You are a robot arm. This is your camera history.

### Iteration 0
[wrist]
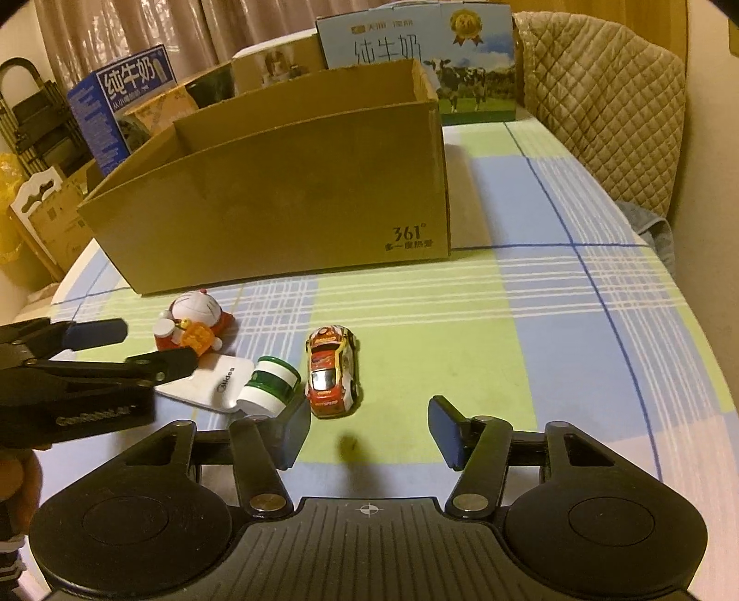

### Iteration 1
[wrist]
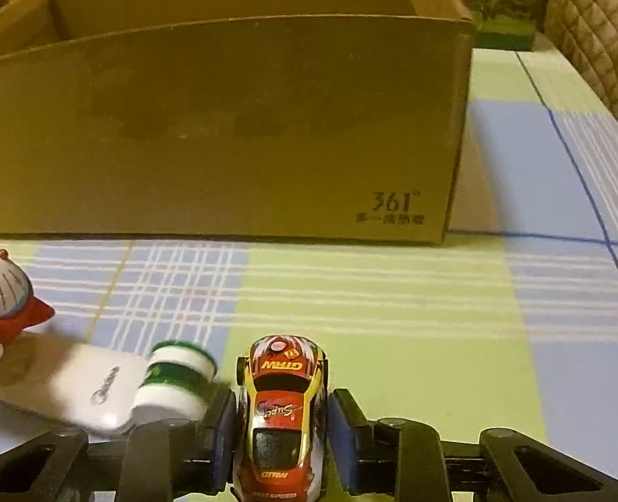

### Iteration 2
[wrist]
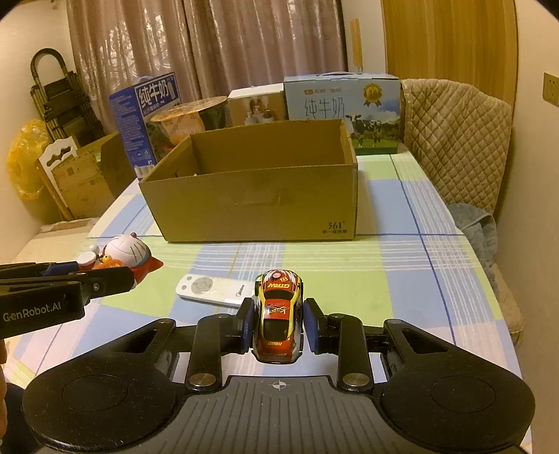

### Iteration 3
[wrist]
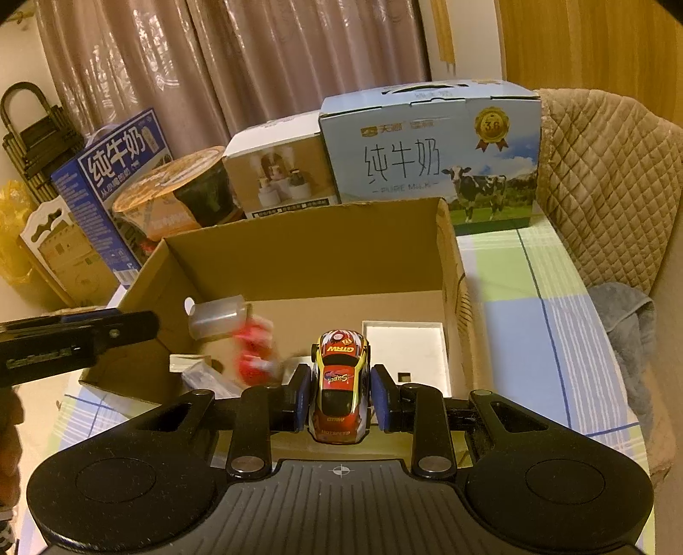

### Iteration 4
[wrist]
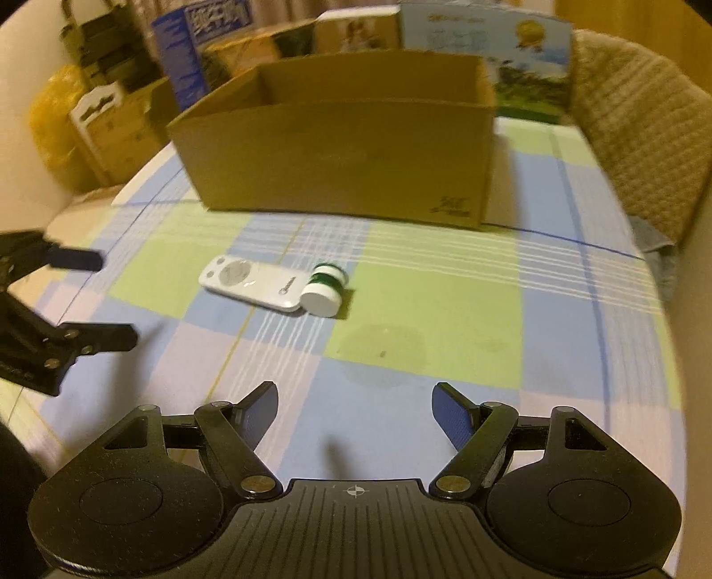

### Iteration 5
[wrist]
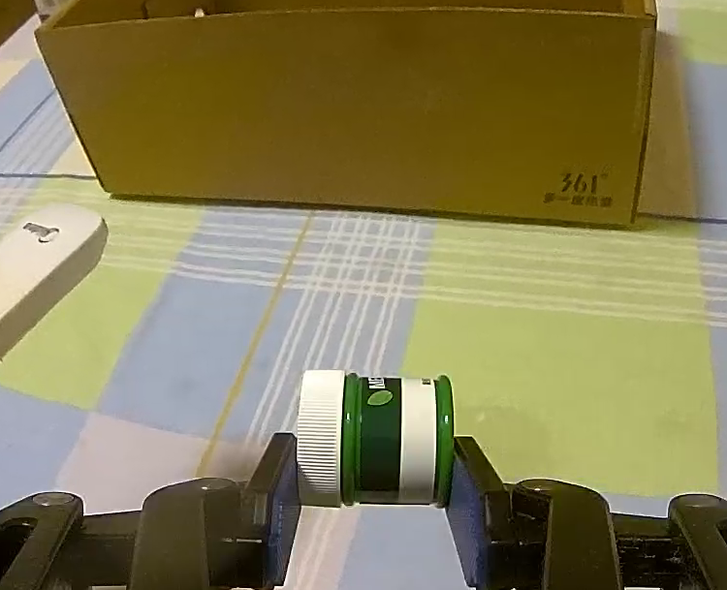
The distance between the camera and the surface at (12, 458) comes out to 32.4 centimeters.
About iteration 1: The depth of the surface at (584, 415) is 18.7 centimeters.
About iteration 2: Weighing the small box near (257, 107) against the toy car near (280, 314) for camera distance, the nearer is the toy car.
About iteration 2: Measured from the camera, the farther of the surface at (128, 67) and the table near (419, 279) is the surface at (128, 67).
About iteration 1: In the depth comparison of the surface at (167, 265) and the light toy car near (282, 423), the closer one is the light toy car near (282, 423).
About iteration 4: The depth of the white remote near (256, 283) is 27.6 centimeters.
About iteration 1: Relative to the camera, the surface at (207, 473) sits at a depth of 8.8 centimeters.
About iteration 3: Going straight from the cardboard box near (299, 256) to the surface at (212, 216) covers 16.4 centimeters.
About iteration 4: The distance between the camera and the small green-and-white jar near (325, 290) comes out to 24.6 centimeters.
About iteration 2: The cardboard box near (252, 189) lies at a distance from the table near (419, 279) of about 26.0 centimeters.
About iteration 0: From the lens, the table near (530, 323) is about 21.5 centimeters away.
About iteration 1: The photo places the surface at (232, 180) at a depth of 24.7 centimeters.
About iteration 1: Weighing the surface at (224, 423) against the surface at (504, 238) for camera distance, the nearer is the surface at (224, 423).
